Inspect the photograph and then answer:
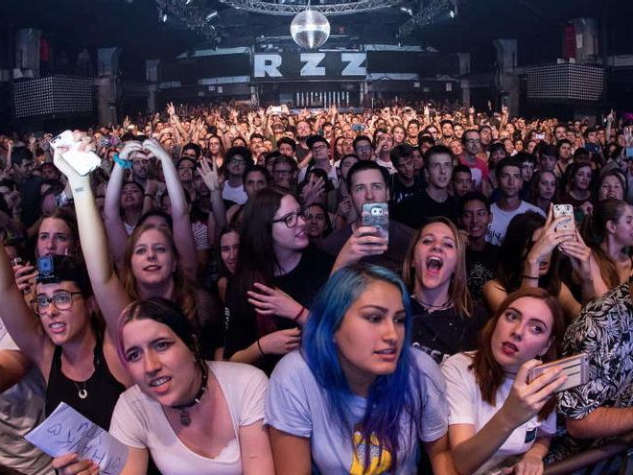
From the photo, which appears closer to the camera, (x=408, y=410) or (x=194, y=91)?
(x=408, y=410)

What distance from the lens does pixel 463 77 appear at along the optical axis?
23786 millimetres

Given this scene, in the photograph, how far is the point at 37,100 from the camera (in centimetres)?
1298

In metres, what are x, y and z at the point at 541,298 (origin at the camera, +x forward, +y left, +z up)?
(2.08, -0.71, -0.19)

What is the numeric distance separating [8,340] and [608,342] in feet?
6.66

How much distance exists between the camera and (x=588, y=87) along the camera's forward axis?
551 inches

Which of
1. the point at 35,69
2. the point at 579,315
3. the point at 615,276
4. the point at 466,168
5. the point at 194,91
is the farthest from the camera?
the point at 194,91

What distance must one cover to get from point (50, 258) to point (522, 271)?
1.90 metres

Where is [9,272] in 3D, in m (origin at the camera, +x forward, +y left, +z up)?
(2.32, 1.04, -0.12)

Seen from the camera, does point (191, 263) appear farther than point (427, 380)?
Yes

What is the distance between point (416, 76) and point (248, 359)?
23.5 metres

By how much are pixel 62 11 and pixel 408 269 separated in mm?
12386

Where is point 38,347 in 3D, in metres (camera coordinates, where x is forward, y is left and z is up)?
(2.36, 0.96, -0.38)

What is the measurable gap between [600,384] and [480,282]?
145 cm

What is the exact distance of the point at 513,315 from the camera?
2.08 meters

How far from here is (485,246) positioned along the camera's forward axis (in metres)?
3.81

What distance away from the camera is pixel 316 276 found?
284 centimetres

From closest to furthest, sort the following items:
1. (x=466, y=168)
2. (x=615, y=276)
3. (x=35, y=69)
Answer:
(x=615, y=276)
(x=466, y=168)
(x=35, y=69)

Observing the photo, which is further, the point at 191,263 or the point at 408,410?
the point at 191,263

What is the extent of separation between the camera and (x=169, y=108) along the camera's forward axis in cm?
1139

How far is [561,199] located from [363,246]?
11.6ft

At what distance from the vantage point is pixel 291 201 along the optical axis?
2.81 metres

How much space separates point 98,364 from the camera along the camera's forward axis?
7.56ft
